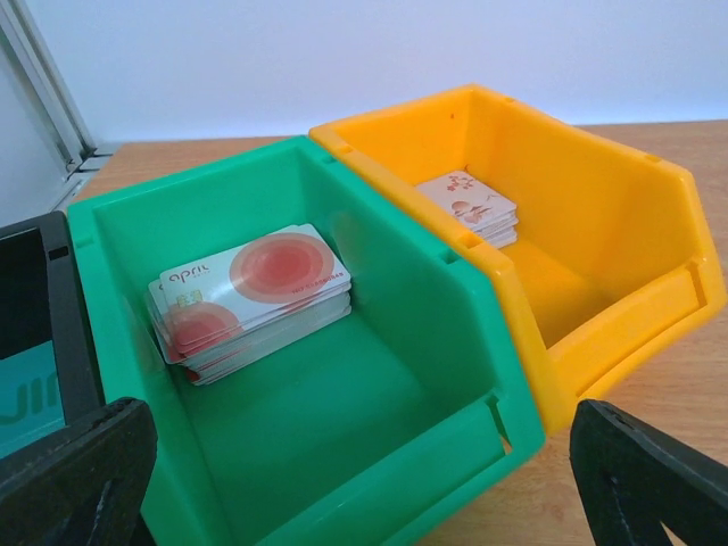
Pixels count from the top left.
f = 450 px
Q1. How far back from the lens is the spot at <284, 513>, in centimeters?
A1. ~16.9 centimeters

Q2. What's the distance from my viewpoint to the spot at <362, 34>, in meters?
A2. ~0.383 meters

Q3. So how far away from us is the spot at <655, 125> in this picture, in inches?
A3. ~15.6 inches

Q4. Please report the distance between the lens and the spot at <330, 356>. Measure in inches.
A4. ~8.7 inches

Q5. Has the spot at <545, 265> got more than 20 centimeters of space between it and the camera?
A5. Yes

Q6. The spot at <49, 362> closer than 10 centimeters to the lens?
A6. No

